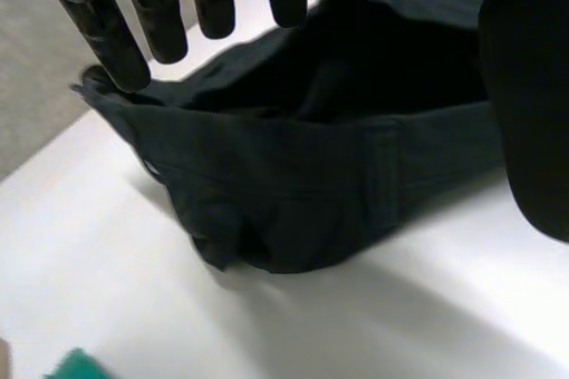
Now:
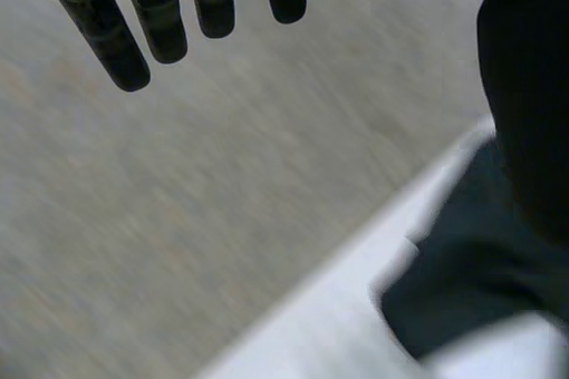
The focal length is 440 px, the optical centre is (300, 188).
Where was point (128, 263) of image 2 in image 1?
out of view
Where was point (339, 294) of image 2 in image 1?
[58, 158]
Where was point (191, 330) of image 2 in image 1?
out of view
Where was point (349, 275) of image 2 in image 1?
[71, 142]
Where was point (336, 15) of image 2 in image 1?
out of view
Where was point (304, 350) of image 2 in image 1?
[14, 207]
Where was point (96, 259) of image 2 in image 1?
out of view
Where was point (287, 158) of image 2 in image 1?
out of view
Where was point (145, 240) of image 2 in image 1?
out of view
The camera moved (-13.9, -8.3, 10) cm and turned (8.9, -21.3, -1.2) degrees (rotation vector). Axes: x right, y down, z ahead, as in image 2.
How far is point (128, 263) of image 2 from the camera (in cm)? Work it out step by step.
In image 1: out of view, so can't triangulate
Estimated depth ~ 56.3 cm
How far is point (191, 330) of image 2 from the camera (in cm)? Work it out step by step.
In image 1: out of view, so can't triangulate
Estimated depth ~ 60.0 cm
